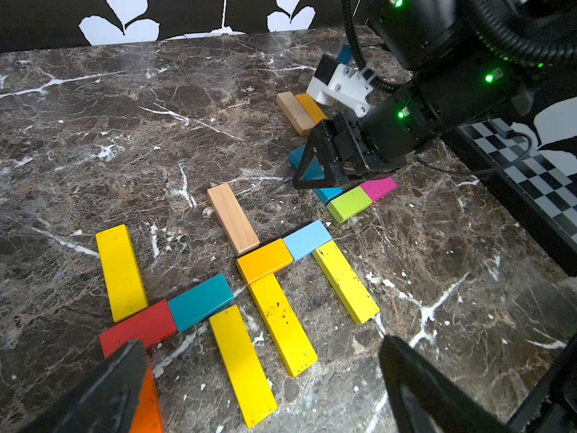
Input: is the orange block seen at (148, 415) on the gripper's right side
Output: no
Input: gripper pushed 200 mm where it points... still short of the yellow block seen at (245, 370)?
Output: no
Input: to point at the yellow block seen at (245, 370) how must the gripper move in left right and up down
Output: 13 mm left, then 133 mm down
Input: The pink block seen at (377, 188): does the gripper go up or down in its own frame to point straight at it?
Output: down
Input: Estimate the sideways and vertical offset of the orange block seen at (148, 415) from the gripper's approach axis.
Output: 88 mm left, then 137 mm down
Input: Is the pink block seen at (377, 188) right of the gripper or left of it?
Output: right
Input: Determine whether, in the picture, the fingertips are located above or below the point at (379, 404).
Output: above
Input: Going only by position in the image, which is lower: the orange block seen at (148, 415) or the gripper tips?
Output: the orange block seen at (148, 415)
